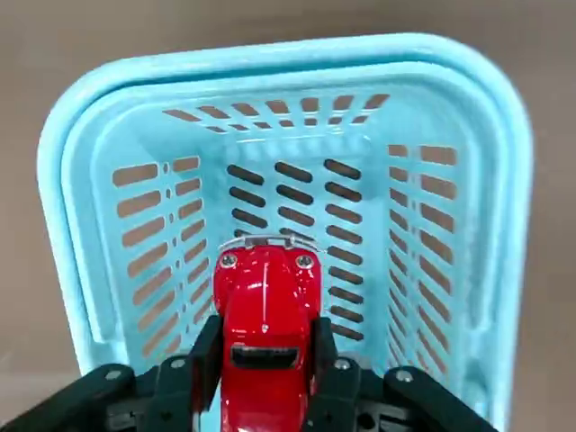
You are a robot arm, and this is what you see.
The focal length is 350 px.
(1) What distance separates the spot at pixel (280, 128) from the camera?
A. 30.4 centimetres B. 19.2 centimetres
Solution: A
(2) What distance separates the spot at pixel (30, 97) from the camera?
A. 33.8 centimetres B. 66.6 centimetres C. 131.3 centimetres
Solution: A
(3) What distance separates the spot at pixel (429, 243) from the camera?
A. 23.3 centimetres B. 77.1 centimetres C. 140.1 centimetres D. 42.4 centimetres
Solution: A
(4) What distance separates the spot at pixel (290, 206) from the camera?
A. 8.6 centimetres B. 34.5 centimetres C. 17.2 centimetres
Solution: B
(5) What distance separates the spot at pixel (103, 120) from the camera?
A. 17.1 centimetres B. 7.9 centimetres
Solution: A
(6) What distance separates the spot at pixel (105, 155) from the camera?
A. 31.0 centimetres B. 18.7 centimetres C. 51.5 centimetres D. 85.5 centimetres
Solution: B
